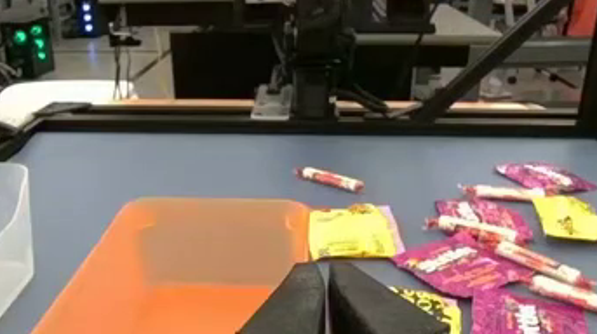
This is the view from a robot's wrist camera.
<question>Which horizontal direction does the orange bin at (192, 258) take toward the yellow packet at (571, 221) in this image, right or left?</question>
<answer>right</answer>
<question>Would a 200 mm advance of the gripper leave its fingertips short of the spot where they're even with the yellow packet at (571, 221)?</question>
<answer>yes</answer>
